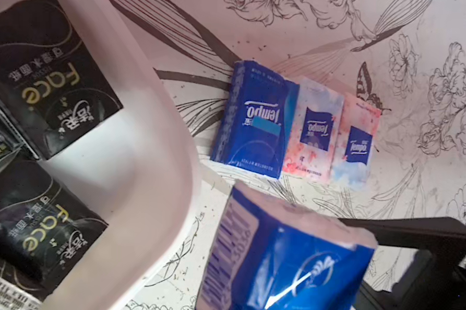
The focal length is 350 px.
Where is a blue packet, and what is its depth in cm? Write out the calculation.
Location: (253, 135)
Edges: (244, 169), (271, 69)
Span in the image = sqrt((271 - 244)**2 + (169 - 69)**2) = 104 px
Physical span ~ 6.9 cm
Distance from the camera = focal length * physical span / span in the image = 350 * 6.9 / 104 = 23.2 cm
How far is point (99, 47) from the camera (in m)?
0.184
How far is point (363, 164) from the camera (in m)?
0.313
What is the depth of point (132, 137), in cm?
23.2
